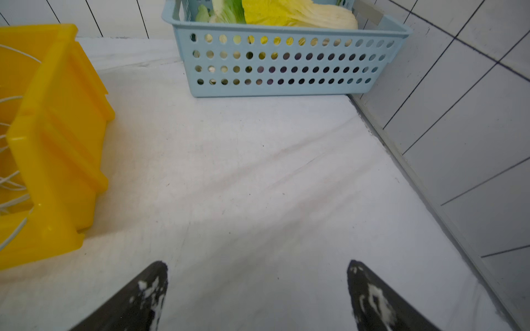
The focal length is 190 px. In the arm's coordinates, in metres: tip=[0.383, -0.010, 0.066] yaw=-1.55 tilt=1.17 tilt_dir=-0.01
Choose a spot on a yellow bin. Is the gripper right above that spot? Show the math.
Yellow bin: pixel (56, 111)
Spot straight below the gripper: (252, 288)
Offset right in the image: about -0.137 m
Offset up in the image: about 0.081 m
Image right, in the arm's axes = (cos(yaw), sin(yaw)) = (cos(-1.55), sin(-1.55)) = (0.021, -1.000)
Image up, in the arm's axes = (-sin(yaw), cos(yaw)) = (1.000, 0.021)
Move = offset right * image right + offset up * image up = -0.137 * (0.021, -1.000) + 0.081 * (1.000, 0.021) = (0.078, 0.139) m
New position = tip + move = (0.383, -0.010) + (0.078, 0.139) = (0.461, 0.129) m
Distance to move = sqrt(0.078^2 + 0.139^2) = 0.159 m
Lined up (within 0.02 m)? 0.159 >= 0.02, so no
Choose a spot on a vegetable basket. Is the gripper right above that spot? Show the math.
Vegetable basket: pixel (241, 60)
Spot straight below the gripper: (252, 288)
Offset right in the image: about -0.023 m
Offset up in the image: about 0.203 m
Image right, in the arm's axes = (cos(yaw), sin(yaw)) = (cos(-1.55), sin(-1.55)) = (0.021, -1.000)
Image up, in the arm's axes = (-sin(yaw), cos(yaw)) = (1.000, 0.021)
Move = offset right * image right + offset up * image up = -0.023 * (0.021, -1.000) + 0.203 * (1.000, 0.021) = (0.203, 0.027) m
New position = tip + move = (0.383, -0.010) + (0.203, 0.027) = (0.586, 0.017) m
Distance to move = sqrt(0.203^2 + 0.027^2) = 0.205 m
Lined up (within 0.02 m)? 0.205 >= 0.02, so no
